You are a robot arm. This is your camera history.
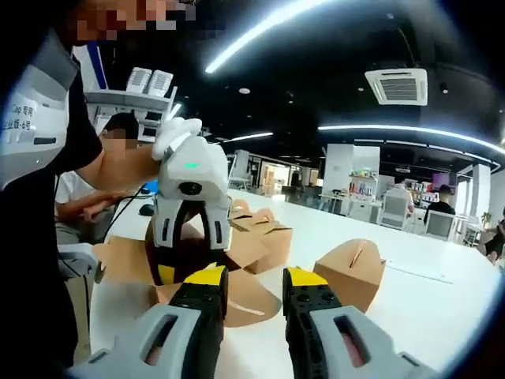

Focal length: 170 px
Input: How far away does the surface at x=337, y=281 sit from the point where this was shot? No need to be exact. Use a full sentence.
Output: The distance from the camera to the surface at x=337, y=281 comes out to 7 in.
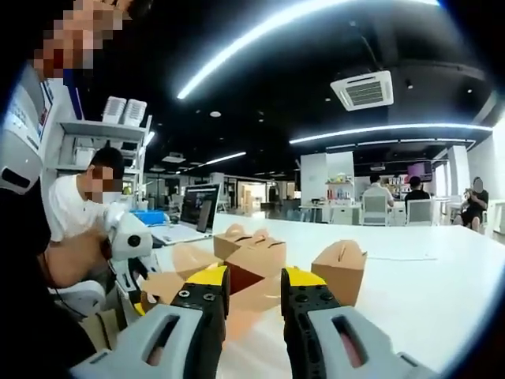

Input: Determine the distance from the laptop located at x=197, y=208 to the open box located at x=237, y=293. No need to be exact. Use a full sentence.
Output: Going straight from the laptop located at x=197, y=208 to the open box located at x=237, y=293 covers 29 in.
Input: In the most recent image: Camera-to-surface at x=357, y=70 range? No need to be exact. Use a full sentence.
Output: The surface at x=357, y=70 lies at roughly 59 in from the camera.
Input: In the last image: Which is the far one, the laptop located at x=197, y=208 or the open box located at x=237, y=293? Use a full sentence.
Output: Between the laptop located at x=197, y=208 and the open box located at x=237, y=293, the more distant from the lens is the laptop.
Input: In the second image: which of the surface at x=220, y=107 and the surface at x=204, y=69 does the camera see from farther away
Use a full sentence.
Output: For the surface at x=220, y=107 versus the surface at x=204, y=69, the deeper object is the surface at x=220, y=107.
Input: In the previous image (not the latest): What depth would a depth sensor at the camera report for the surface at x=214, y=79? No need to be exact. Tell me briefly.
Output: The surface at x=214, y=79 is at a depth of 103 in.
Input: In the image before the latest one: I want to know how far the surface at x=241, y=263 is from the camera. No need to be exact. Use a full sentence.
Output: The estimated depth of the surface at x=241, y=263 from the camera is 7 in.
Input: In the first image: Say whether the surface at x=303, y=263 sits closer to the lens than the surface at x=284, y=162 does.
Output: yes
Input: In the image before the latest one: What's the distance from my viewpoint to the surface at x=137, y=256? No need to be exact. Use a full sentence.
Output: The surface at x=137, y=256 lies at roughly 5 in from the camera.
